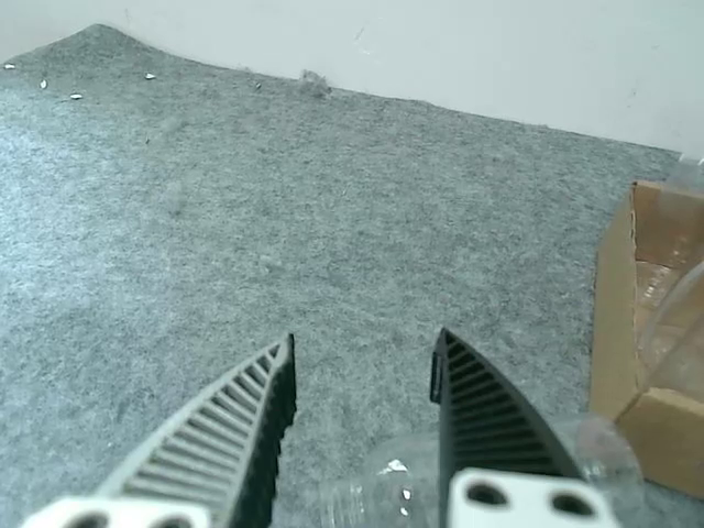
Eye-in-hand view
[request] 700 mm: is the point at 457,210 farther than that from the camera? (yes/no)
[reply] No.
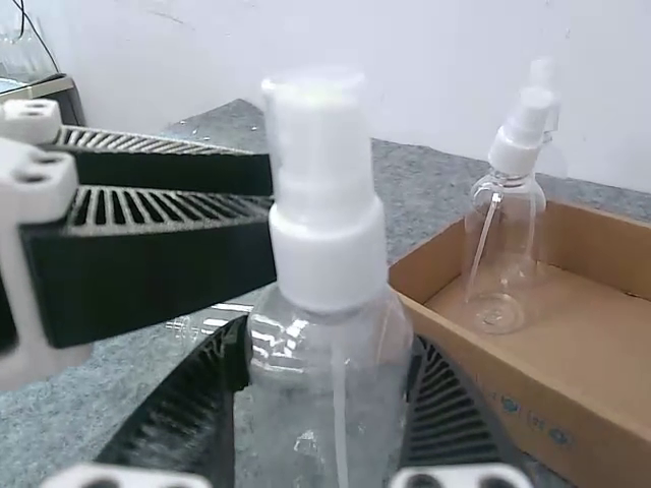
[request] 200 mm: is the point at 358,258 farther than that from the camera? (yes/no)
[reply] No.
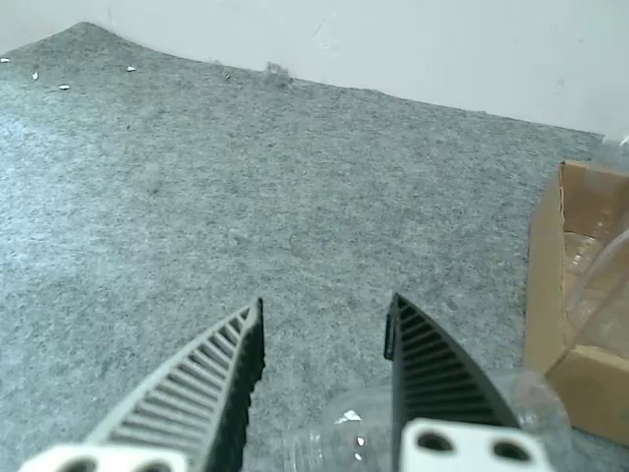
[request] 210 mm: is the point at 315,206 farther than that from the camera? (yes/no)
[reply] Yes.
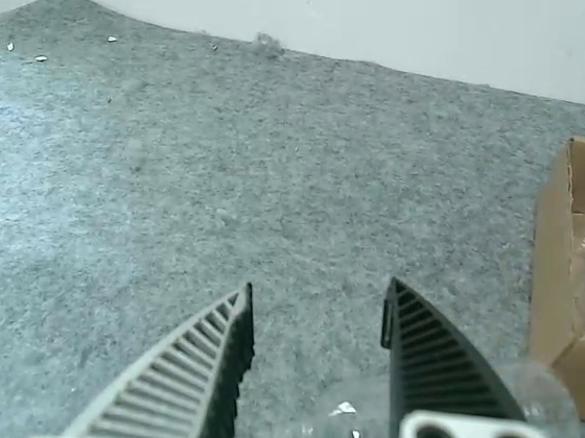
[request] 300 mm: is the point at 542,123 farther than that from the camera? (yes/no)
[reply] Yes.
